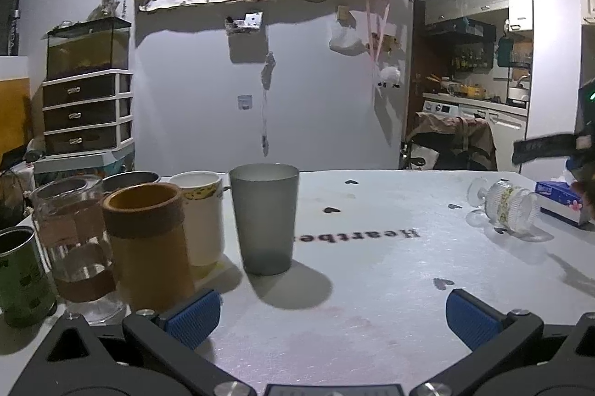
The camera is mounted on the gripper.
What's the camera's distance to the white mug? 35.2 centimetres
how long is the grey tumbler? 12.7 centimetres
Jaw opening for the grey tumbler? 6.5 centimetres
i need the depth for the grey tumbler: 35.2 centimetres
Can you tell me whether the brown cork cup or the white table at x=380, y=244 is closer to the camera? The brown cork cup
